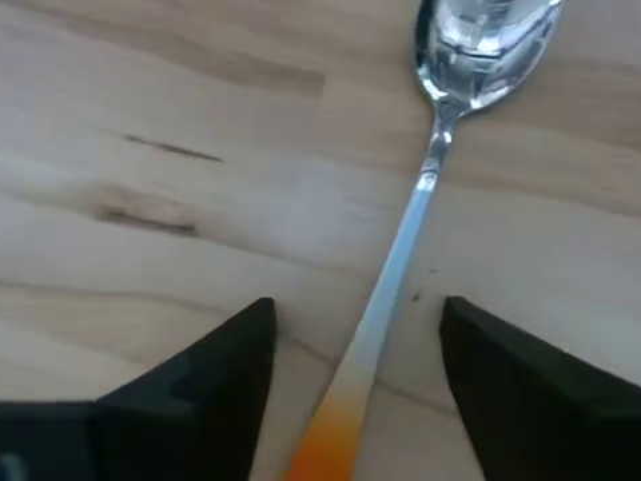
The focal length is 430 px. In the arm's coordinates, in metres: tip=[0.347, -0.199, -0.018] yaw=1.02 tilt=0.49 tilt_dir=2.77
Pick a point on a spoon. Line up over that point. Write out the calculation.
Spoon: at (482, 38)
Spot straight below the gripper: (360, 317)
Offset right in the image ~ 0.028 m
Offset up in the image ~ 0.063 m
Image right, in the arm's axes = (cos(yaw), sin(yaw)) = (cos(1.02), sin(1.02)) = (0.523, 0.852)
Image up, in the arm's axes = (-sin(yaw), cos(yaw)) = (-0.852, 0.523)
Move = offset right * image right + offset up * image up = 0.028 * (0.523, 0.852) + 0.063 * (-0.852, 0.523) = (-0.039, 0.057) m
New position = tip + move = (0.347, -0.199) + (-0.039, 0.057) = (0.308, -0.142) m
Distance to move = sqrt((-0.039)**2 + 0.057**2) = 0.069 m
Already lined up (within 0.02 m)? 0.069 >= 0.02, so no
